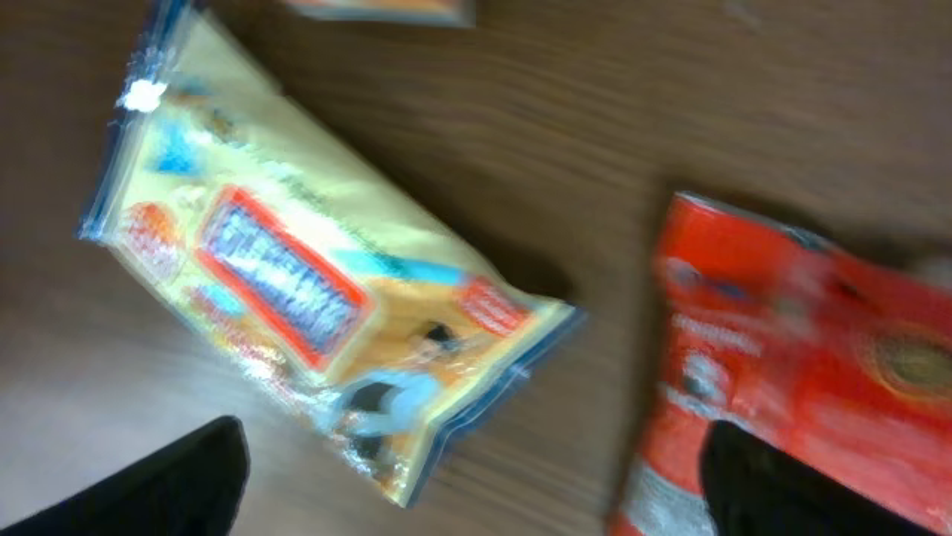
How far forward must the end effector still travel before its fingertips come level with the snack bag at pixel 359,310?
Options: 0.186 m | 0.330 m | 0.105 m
0.105 m
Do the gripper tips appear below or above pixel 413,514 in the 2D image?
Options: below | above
above
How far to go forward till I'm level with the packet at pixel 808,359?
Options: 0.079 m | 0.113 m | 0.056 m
0.056 m
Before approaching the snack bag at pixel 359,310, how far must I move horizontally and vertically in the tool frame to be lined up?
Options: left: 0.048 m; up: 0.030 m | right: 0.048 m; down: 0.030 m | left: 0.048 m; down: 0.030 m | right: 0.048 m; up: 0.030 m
left: 0.048 m; down: 0.030 m
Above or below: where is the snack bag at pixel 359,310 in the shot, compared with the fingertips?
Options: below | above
above
